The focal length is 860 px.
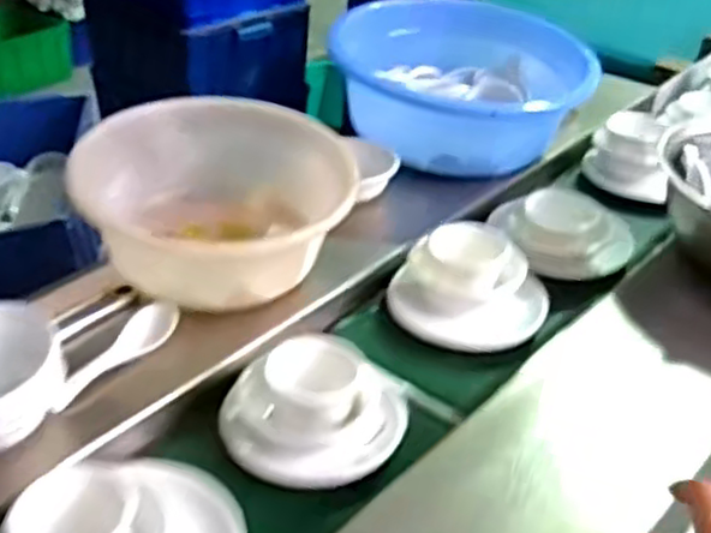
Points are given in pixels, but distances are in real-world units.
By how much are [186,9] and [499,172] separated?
3.965ft

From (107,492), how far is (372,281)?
0.369 metres

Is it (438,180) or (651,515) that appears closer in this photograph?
(651,515)

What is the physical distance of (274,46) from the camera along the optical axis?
2.192 metres

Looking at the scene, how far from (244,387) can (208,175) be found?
0.305 meters

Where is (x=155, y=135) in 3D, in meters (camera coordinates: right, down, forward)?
(-0.206, -0.136, 0.878)

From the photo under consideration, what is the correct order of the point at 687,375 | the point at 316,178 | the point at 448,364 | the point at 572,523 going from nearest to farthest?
1. the point at 572,523
2. the point at 687,375
3. the point at 448,364
4. the point at 316,178

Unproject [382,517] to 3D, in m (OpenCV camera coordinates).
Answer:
(0.019, 0.176, 0.600)

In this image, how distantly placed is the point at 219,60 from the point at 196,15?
12.7cm

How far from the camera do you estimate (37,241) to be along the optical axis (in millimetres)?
1465

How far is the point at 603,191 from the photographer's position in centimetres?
109.1

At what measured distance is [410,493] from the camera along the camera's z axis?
0.614 metres

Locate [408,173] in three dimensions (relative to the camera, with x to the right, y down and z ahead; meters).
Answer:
(0.064, -0.111, 1.025)

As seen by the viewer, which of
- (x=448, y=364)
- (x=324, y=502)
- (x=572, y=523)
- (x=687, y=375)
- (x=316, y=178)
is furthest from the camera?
(x=316, y=178)

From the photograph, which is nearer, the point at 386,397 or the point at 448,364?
the point at 386,397

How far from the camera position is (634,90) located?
1.306m

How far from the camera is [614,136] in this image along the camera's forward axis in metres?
1.093

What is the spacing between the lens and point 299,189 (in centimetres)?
96.4

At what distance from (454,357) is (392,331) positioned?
0.218 feet

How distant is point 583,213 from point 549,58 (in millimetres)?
315

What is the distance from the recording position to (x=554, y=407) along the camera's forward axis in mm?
702

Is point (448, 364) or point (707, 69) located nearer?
point (448, 364)

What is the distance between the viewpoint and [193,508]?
0.605m
